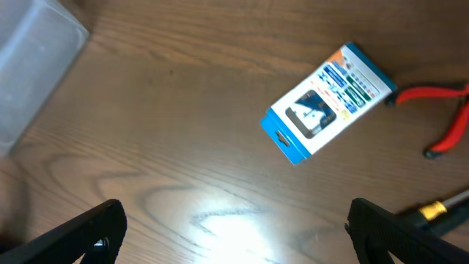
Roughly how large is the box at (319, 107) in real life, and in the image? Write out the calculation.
True span: about 14.7 cm
Edge pixels: (277, 144), (373, 63)
Span in pixels = sqrt((373 - 277)^2 + (144 - 63)^2) = 126 px
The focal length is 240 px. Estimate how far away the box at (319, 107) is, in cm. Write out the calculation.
Distance = focal length * true span / span in pixels = 240 * 14.7 / 126 = 28.0 cm
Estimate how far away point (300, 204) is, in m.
0.306
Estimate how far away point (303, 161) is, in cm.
30.8
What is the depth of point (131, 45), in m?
0.393
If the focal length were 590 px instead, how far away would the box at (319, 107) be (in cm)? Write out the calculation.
Distance = focal length * true span / span in pixels = 590 * 14.7 / 126 = 68.8 cm
